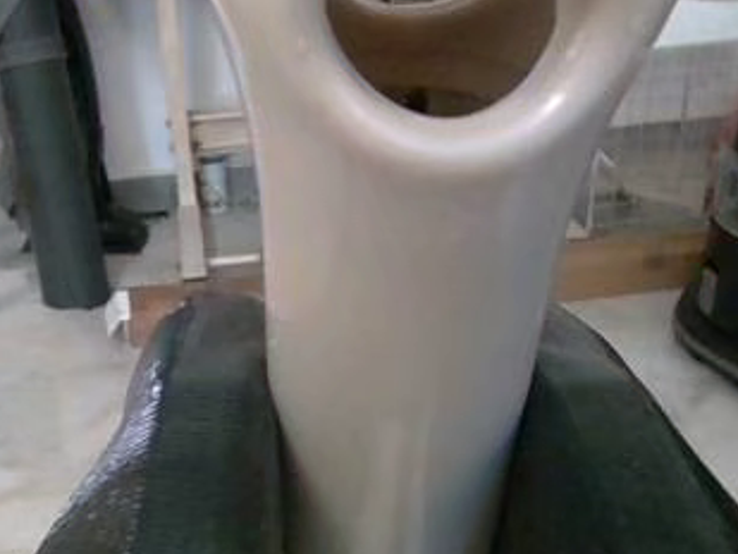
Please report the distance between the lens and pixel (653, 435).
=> 2.9 in
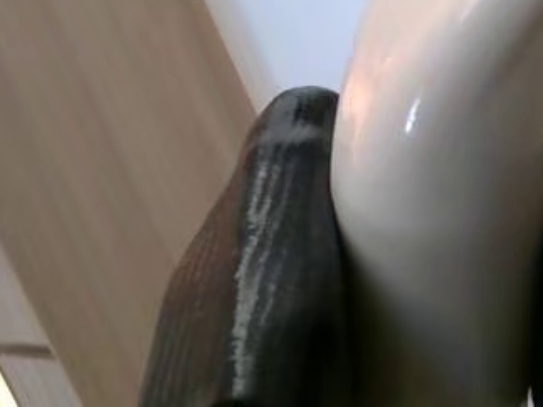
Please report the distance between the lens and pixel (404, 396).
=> 2.7 in
